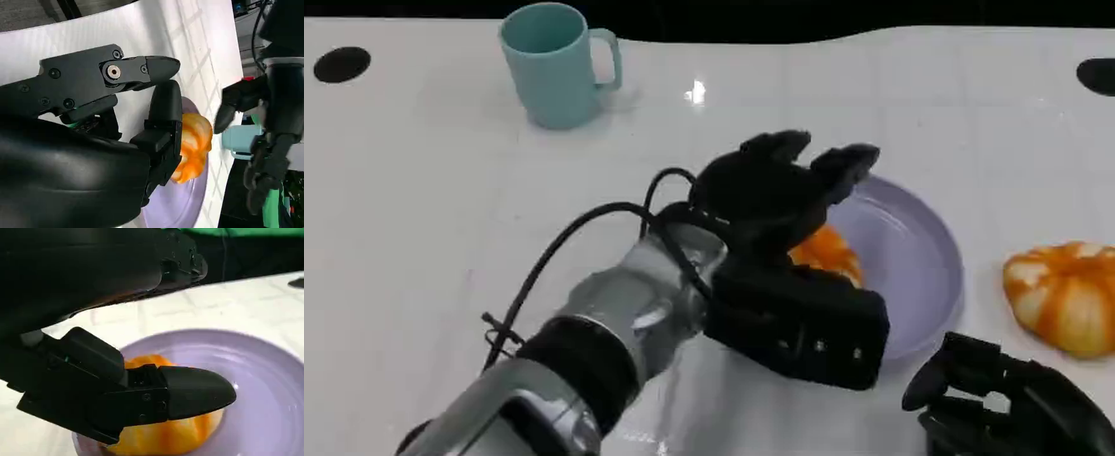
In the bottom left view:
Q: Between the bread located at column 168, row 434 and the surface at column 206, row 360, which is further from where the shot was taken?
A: the surface at column 206, row 360
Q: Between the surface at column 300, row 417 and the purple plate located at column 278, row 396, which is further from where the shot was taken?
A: the purple plate located at column 278, row 396
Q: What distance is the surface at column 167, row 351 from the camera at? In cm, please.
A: 26.4 centimetres
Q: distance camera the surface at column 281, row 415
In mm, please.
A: 181 millimetres
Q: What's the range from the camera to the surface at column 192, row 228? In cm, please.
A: 66.1 centimetres
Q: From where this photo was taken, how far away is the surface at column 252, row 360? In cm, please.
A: 23.5 centimetres
